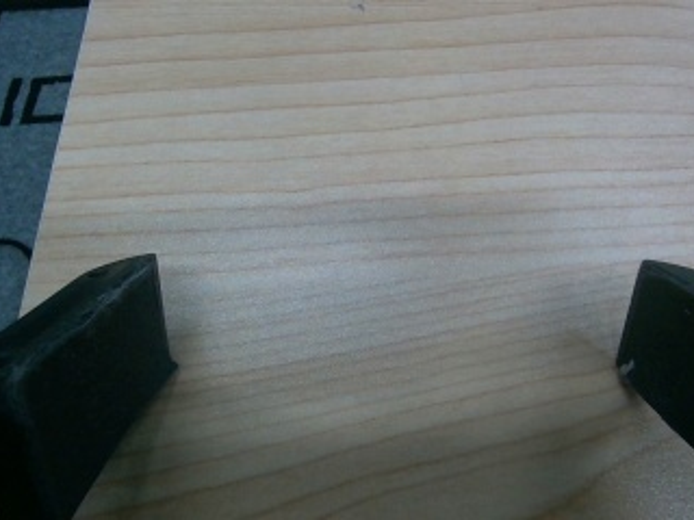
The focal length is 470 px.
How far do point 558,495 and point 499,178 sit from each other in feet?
0.238

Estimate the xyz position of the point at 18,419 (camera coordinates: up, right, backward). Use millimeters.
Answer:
(-19, -38, -54)

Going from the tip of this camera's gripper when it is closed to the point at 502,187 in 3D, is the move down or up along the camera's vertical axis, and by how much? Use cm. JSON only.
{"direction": "up", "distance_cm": 2.6}

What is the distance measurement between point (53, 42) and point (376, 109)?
3.528 ft

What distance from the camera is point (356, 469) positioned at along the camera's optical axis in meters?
0.094

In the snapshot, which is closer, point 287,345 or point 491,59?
point 287,345

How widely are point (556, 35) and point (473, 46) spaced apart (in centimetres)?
2.5

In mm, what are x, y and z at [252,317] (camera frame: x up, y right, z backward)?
(-13, -21, -106)

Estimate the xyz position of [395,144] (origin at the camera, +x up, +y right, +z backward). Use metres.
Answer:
(0.030, 0.013, -0.124)

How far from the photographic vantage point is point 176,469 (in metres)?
0.094

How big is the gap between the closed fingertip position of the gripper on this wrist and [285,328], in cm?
2.6

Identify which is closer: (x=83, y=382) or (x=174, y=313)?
(x=83, y=382)

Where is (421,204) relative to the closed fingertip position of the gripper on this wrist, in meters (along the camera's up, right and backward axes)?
(0.021, 0.008, -0.003)

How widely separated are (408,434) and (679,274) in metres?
0.057

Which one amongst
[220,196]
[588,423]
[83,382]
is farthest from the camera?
[220,196]

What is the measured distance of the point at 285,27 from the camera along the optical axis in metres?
0.141

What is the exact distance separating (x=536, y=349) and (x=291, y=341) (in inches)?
2.12

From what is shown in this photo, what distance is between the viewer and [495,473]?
0.093 meters

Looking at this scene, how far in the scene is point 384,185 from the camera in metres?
0.119

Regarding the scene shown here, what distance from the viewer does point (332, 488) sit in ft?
0.304

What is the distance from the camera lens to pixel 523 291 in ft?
0.354

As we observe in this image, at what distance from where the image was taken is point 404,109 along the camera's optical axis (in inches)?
5.04

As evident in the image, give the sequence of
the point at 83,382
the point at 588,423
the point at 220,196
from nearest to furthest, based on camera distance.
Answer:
the point at 83,382 → the point at 588,423 → the point at 220,196

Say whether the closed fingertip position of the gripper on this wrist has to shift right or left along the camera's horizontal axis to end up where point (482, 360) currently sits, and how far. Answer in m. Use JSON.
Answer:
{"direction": "right", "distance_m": 0.019}

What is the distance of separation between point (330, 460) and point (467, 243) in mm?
58

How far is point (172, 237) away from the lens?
11.4 cm

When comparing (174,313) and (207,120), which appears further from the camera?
(207,120)
